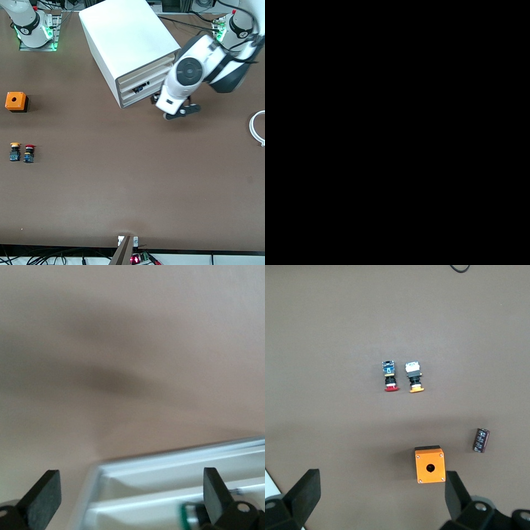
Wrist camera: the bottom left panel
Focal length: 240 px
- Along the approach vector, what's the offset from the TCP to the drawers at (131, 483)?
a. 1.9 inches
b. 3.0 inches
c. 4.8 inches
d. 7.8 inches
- d.
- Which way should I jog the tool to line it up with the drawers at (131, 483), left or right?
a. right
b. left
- b.
